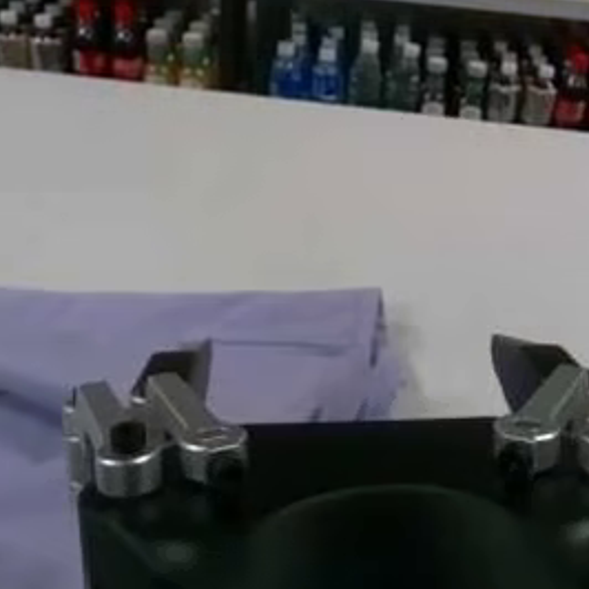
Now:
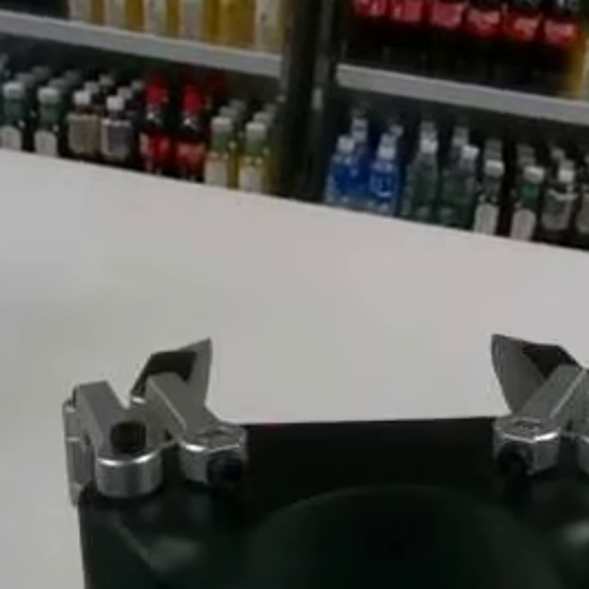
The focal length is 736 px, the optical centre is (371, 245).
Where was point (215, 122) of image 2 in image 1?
[151, 34]
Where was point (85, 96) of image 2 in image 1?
[11, 15]
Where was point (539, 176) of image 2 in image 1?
[482, 70]
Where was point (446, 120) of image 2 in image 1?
[386, 19]
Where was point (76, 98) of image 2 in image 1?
[1, 18]
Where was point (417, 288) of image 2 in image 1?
[345, 167]
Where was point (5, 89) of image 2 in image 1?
out of view
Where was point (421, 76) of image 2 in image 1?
out of view
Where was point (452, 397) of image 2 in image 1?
[378, 262]
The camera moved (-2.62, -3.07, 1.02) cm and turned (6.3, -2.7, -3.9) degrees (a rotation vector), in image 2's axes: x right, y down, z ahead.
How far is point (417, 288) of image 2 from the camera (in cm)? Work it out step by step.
Same point in image 1: (345, 167)
Lens distortion: small
Without the rotation = (345, 167) rotated by (-6.3, 2.7, 3.9) degrees = (382, 248)
Shift in y = 248 − 288 = -40 px
Pixels from centre = 248 − 245 = 3 px
Depth = (focal length × move down − pixels from centre × move ahead) ÷ shift = (736 × (-3.07) − 3 × 1.02) ÷ (-40) = (-2259.52 − 3.06) ÷ (-40) = -2262.58 ÷ (-40) = 56.6 cm
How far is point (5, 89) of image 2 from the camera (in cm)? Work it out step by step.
Same point in image 1: out of view, so can't triangulate
Depth ≈ 147.7 cm
